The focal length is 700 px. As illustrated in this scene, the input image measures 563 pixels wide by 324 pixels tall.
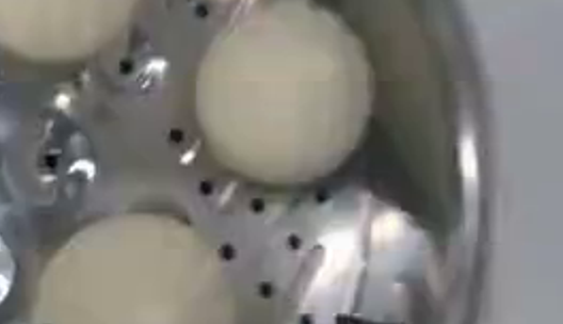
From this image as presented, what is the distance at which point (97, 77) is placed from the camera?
0.273 meters

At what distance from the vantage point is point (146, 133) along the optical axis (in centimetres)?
27.7

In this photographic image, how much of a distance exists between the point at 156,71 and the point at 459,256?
5.37 inches

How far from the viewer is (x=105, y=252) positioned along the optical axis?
23.3 centimetres

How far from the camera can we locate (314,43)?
27.6 cm

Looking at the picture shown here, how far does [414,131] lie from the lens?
11.29 inches

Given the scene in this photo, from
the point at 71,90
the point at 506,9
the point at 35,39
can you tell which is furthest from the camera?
the point at 506,9

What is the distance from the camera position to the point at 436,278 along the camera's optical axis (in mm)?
269

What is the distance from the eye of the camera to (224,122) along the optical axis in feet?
0.927

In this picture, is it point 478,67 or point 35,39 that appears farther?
point 478,67

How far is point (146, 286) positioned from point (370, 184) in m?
0.118

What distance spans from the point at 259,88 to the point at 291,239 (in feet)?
0.225

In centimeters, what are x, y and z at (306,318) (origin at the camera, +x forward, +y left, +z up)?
(29.7, -0.9, -6.6)

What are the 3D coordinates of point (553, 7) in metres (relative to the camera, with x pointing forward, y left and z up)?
(0.523, -0.187, 0.108)

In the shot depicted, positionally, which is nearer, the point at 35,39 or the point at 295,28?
the point at 35,39

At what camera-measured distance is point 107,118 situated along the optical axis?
0.890 ft

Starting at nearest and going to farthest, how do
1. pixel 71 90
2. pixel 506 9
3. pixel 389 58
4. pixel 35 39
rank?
1. pixel 35 39
2. pixel 71 90
3. pixel 389 58
4. pixel 506 9

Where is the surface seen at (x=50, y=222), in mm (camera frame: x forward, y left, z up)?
(252, 87, -23)

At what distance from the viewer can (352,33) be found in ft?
1.018

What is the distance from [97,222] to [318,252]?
100 mm

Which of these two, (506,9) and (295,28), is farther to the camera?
(506,9)

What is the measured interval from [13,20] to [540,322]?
15.45 inches
